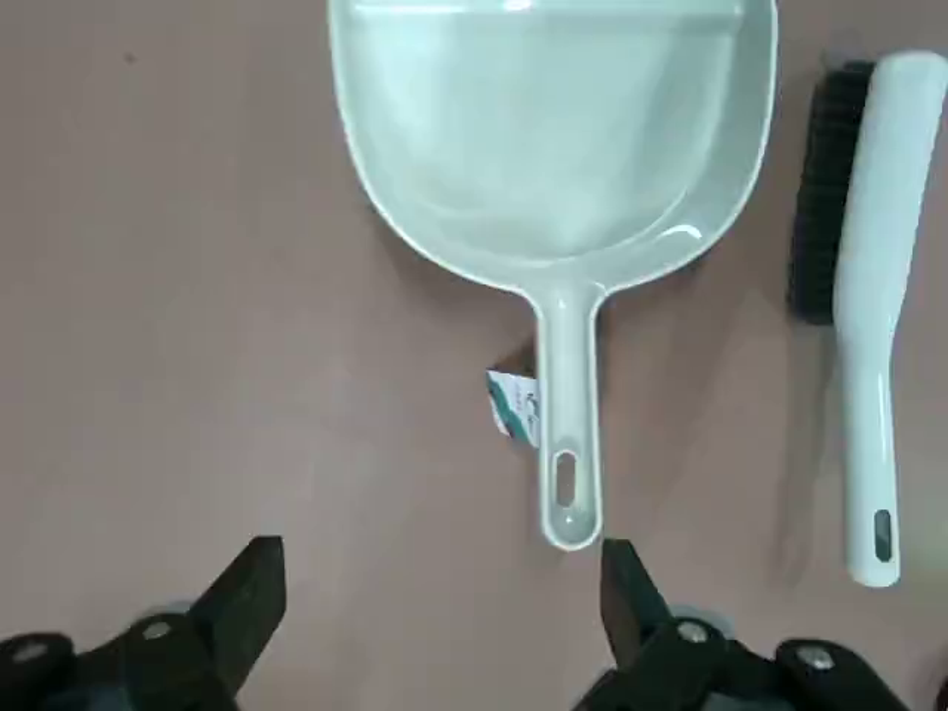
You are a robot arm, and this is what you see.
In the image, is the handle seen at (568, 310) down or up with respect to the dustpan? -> down
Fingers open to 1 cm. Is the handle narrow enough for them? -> no
